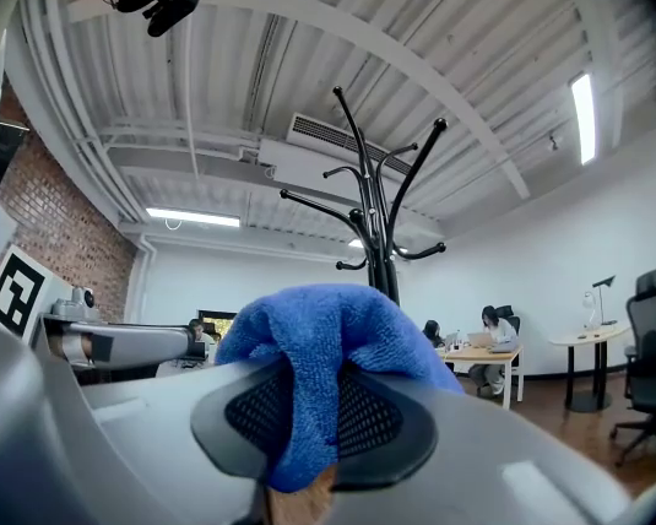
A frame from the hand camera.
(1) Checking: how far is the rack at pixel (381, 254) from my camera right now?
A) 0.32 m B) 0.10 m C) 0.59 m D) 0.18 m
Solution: A
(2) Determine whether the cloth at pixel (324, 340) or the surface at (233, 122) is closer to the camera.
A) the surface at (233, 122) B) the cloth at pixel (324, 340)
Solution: B
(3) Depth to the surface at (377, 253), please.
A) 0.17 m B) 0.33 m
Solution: B
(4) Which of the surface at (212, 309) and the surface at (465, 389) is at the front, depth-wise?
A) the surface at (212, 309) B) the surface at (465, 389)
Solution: B
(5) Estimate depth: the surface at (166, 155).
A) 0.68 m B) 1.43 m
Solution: B
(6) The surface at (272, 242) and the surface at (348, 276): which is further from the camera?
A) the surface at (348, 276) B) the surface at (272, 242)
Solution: A
